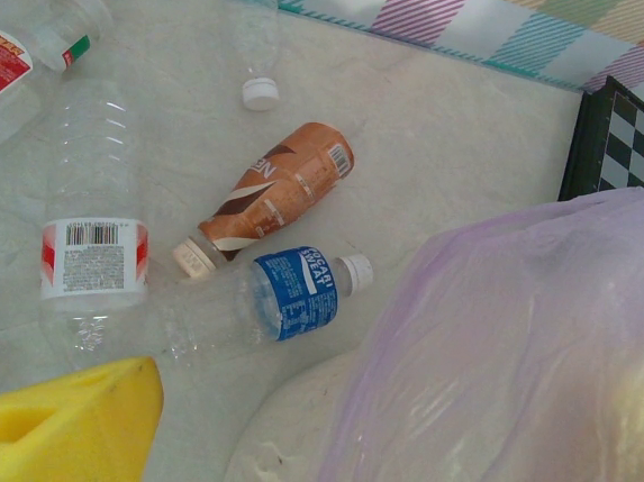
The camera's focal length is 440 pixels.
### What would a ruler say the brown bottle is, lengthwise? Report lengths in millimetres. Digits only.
161

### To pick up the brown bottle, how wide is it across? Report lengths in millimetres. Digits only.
49

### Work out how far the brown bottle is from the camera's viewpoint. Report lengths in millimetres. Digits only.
348

